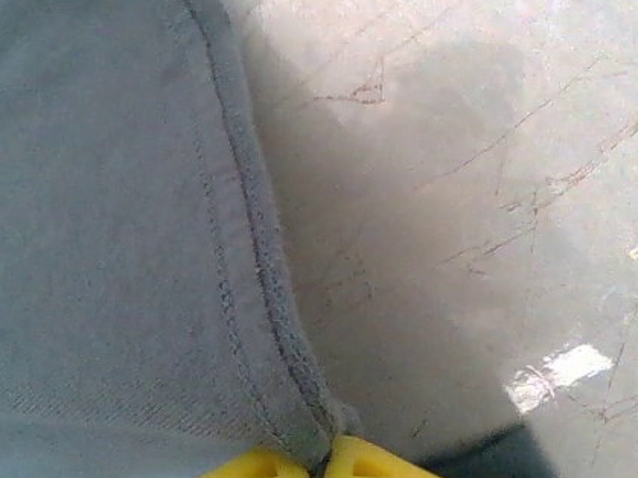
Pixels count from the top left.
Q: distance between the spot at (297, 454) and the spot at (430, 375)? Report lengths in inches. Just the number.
3.3
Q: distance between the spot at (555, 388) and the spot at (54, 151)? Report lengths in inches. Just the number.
5.7
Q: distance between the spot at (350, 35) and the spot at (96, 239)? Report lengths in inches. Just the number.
3.2
